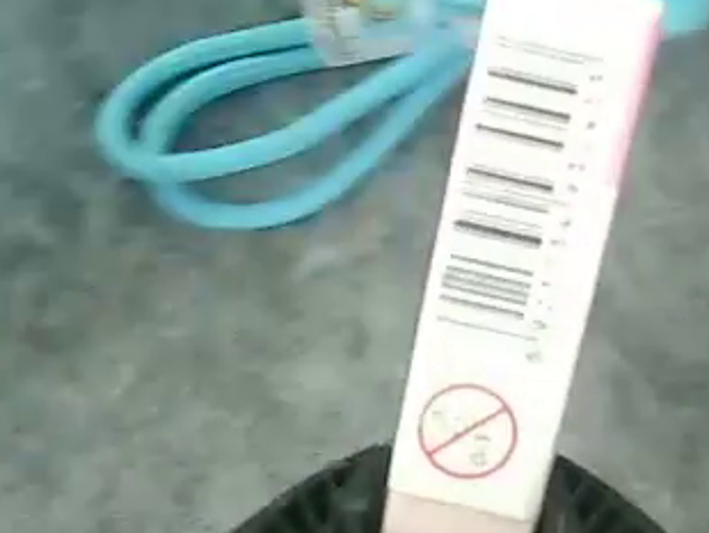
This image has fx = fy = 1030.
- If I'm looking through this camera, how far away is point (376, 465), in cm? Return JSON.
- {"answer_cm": 12.3}
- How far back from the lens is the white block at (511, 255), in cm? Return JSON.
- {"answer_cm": 10.7}
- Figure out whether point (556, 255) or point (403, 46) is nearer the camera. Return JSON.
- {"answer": "point (556, 255)"}
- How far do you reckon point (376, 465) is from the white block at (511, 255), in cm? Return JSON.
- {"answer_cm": 3.3}
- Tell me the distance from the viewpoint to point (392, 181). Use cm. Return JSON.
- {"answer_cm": 23.4}
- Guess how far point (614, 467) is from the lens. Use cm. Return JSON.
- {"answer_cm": 23.0}
